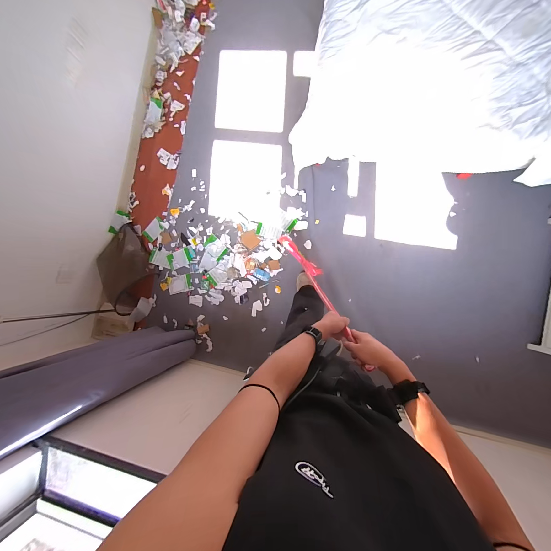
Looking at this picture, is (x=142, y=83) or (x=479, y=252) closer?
(x=479, y=252)

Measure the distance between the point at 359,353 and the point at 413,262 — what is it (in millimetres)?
1184

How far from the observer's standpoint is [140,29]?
167.1cm

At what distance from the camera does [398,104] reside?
52.63 inches

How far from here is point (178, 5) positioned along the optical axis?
1.79 meters

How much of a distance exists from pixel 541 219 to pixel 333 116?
1337 mm

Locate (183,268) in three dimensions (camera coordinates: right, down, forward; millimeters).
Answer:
(-666, -51, 1698)

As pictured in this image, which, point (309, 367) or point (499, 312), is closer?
point (309, 367)

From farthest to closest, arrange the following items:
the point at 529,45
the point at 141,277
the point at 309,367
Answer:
1. the point at 141,277
2. the point at 529,45
3. the point at 309,367

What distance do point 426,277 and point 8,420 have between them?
1908 millimetres

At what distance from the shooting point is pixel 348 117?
1.42 m

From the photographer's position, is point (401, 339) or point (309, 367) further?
point (401, 339)

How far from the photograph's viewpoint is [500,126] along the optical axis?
3.430 ft

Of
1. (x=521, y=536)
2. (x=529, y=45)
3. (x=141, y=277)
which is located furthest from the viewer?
(x=141, y=277)

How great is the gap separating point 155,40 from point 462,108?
2.13 metres

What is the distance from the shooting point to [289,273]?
5.177ft

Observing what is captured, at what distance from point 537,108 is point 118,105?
2.44 metres

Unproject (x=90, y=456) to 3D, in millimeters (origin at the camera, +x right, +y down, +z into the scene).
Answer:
(-558, 544, 709)

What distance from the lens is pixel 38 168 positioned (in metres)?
1.29

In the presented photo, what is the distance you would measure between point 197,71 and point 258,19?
1.952 feet

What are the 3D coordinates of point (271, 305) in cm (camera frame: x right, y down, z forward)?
(-2.9, 20.2, 160.1)

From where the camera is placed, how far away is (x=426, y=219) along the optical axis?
1497 mm

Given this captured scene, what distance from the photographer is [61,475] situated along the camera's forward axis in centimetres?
72.5
